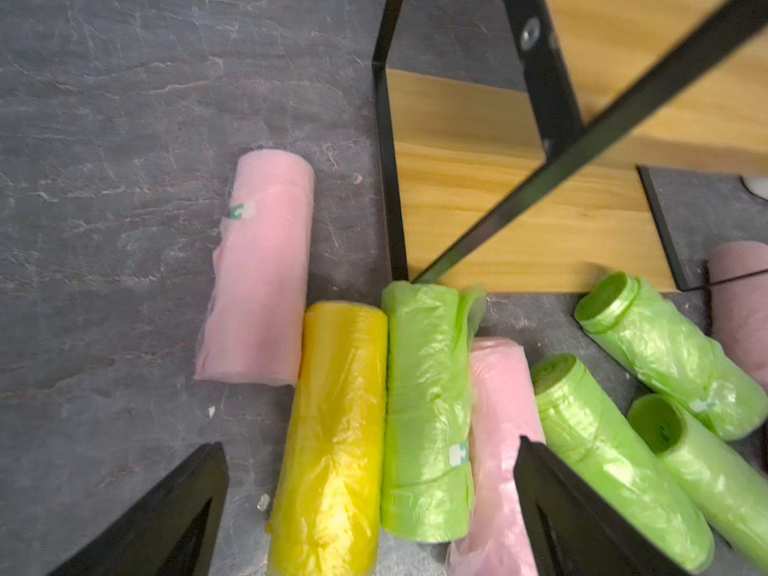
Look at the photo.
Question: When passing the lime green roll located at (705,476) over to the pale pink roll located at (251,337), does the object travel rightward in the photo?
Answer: no

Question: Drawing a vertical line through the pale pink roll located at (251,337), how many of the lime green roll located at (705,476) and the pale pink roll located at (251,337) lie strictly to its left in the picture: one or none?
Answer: none

